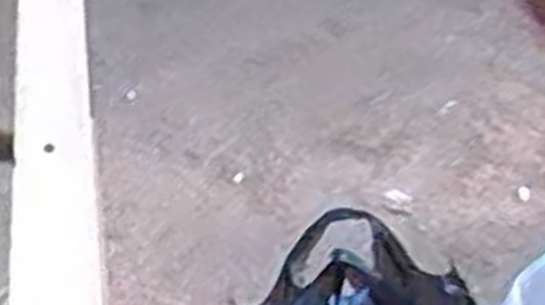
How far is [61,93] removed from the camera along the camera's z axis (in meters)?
0.58

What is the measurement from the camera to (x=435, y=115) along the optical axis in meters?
1.64

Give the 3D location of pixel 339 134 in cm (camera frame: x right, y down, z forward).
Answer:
(10.4, -2.8, 166.4)

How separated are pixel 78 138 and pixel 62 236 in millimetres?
70

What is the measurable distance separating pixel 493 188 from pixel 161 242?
47.6 centimetres

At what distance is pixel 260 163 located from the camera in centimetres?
162.5

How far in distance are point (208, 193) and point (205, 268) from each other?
19.0 cm

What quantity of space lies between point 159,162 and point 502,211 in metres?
0.52

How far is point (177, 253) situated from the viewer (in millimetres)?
1484

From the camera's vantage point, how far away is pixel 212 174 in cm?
160.4

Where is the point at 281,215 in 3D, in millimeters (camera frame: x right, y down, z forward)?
(13, 95, 1558)

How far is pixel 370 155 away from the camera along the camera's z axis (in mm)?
1623

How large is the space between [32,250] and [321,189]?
3.653 feet

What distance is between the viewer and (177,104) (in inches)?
69.96

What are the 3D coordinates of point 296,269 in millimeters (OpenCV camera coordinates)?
(19, 95, 845)

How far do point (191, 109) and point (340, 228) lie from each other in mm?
960

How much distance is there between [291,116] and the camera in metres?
1.72

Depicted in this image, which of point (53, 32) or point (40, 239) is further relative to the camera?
point (53, 32)

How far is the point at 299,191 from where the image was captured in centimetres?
158.1
